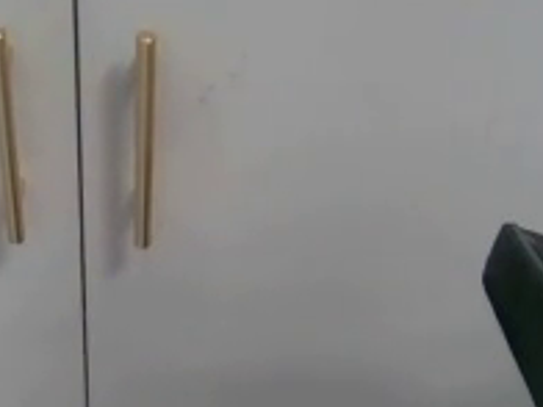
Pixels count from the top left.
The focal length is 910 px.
- From this vantage point, how far off is the point at [198, 92] in centimetres? Leave out the unit.
= 56.8
- What's the z-distance of the point at [48, 272] from the camera in centimetres? Leave out the unit.
= 65.3
- Estimate depth: the point at [239, 289]. [centimetres] Leave out the unit.
= 68.2
- What depth does the camera see the point at [73, 366] at in centimetres? Leave out the unit.
= 72.2
- Say the depth of the point at [533, 203]. [centimetres] Leave out the unit.
= 65.5
- Quick one: depth of the point at [292, 281] in centimetres? Leave out the unit.
= 68.1
